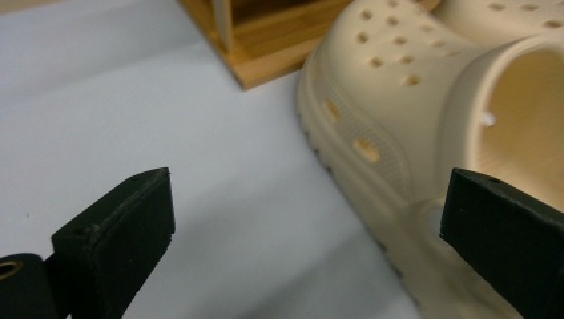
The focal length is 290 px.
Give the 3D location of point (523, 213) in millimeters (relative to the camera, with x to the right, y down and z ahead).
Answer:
(56, 12, 66)

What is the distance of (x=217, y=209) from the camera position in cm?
18.5

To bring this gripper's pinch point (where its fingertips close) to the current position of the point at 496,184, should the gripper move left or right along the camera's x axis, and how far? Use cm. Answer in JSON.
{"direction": "right", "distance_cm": 4.8}

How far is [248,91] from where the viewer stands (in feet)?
0.777

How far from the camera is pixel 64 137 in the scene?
206mm

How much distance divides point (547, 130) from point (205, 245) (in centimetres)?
20.2

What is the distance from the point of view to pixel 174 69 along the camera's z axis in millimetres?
245

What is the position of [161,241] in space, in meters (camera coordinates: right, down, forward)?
(-0.034, 0.023, 0.081)

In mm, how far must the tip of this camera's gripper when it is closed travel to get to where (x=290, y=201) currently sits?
80

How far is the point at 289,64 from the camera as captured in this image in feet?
0.801

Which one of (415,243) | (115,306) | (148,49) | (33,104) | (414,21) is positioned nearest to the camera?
(115,306)

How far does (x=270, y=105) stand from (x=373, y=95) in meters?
0.095

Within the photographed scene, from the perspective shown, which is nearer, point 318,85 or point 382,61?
point 382,61

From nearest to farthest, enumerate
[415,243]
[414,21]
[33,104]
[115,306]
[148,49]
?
1. [115,306]
2. [415,243]
3. [414,21]
4. [33,104]
5. [148,49]

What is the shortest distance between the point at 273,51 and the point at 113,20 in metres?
0.158

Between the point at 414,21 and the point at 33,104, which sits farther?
the point at 33,104

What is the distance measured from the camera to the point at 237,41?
0.256 metres

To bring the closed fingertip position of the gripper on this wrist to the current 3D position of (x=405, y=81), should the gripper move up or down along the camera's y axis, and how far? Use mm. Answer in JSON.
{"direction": "up", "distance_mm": 48}

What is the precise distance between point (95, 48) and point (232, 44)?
0.410ft

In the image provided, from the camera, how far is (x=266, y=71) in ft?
0.778

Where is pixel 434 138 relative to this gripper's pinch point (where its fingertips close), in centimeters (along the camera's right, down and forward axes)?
(5.8, -1.7, 1.4)

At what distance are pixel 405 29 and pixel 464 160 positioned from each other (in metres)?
0.101

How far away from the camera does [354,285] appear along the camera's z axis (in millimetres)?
167

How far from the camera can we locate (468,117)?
0.116 m

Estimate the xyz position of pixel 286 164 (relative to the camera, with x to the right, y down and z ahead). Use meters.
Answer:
(0.003, 0.003, 0.205)

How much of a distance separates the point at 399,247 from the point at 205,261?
110 millimetres

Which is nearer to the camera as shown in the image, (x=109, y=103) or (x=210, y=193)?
(x=210, y=193)
